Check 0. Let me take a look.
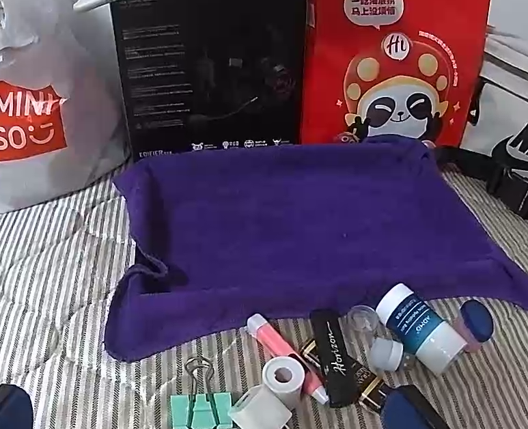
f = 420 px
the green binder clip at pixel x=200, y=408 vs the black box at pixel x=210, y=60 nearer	The green binder clip.
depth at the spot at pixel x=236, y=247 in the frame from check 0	0.389 meters.
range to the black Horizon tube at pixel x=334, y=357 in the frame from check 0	0.281 meters.
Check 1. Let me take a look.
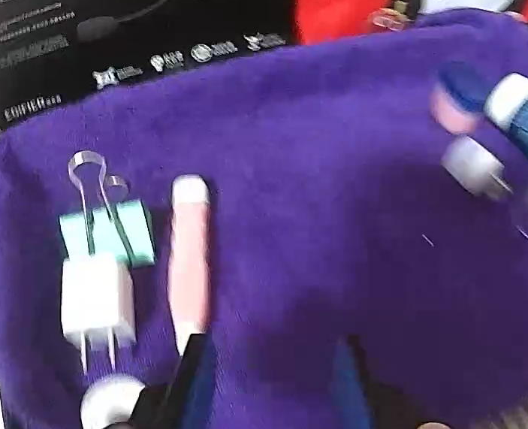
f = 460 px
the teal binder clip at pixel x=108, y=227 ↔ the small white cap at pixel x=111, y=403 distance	0.085 meters.
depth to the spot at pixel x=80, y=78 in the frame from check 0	0.373 meters.
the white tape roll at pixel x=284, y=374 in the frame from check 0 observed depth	0.267 meters.
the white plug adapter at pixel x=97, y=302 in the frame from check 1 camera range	0.173 meters.
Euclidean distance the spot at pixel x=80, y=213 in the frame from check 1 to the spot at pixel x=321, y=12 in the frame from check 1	0.185 meters.
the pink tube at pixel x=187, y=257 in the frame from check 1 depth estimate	0.199 meters.
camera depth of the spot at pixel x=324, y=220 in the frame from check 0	0.425 meters.
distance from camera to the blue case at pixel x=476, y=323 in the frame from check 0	0.295 meters.
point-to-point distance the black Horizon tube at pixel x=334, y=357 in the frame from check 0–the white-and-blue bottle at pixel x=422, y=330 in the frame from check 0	0.071 meters.
